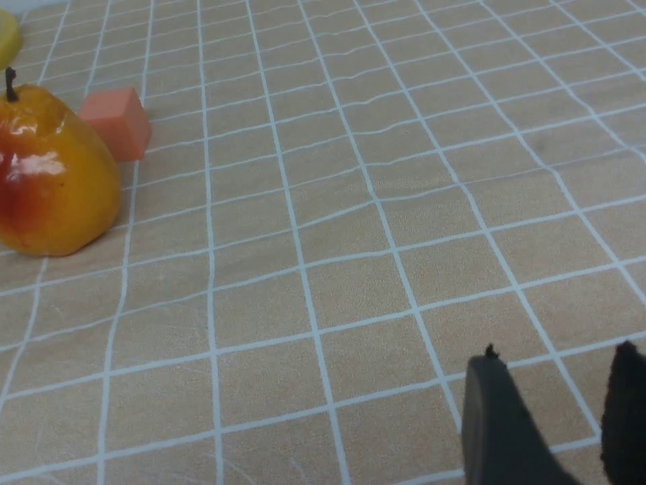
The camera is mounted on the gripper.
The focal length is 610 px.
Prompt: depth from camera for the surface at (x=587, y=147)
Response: 35.1 cm

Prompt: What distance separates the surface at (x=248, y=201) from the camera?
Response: 36.4 cm

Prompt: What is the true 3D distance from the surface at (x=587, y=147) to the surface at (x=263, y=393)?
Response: 23.0 cm

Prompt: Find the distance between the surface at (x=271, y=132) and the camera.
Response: 41.9 cm

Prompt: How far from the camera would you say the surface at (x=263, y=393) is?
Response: 25.9 cm

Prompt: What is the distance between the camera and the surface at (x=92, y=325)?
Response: 30.8 cm

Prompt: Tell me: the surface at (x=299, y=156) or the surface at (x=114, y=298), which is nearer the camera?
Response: the surface at (x=114, y=298)

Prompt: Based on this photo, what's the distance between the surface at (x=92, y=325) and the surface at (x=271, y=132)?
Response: 18.1 cm

